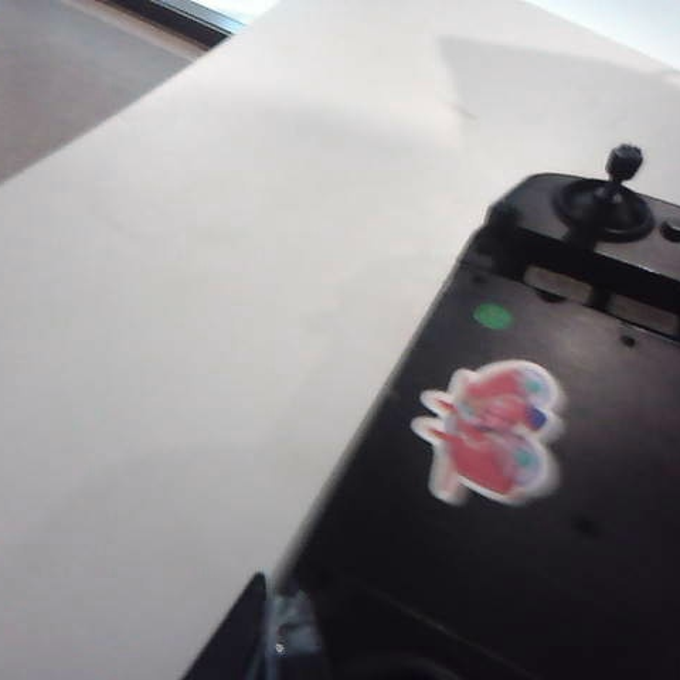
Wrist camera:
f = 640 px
**For a 1.8 cm opening, is the red sticker at [490, 429] narrow enough? (Y/N)**
N

**In this picture, how far from the camera is the red sticker at [490, 429] (centimeters)?**
16.0

**Estimate the camera's range to the remote control at [534, 496]. In centimeters, please.**
14.9

